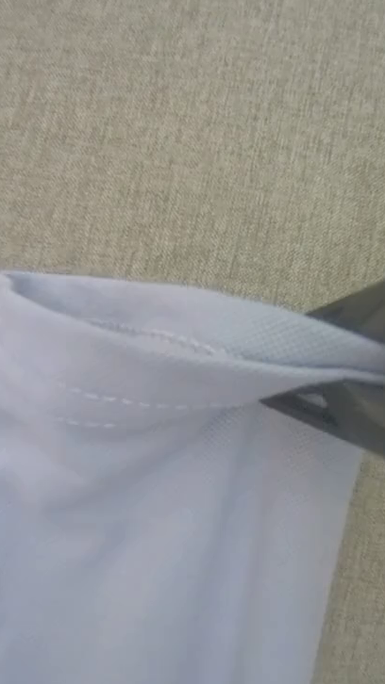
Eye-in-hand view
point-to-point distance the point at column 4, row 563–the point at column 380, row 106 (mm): 173
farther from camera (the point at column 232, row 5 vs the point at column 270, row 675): point at column 232, row 5
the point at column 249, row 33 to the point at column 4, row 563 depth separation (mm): 25
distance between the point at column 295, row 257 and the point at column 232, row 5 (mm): 81
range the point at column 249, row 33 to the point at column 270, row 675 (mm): 191
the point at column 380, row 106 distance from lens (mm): 145
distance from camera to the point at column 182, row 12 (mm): 150
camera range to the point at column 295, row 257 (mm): 137
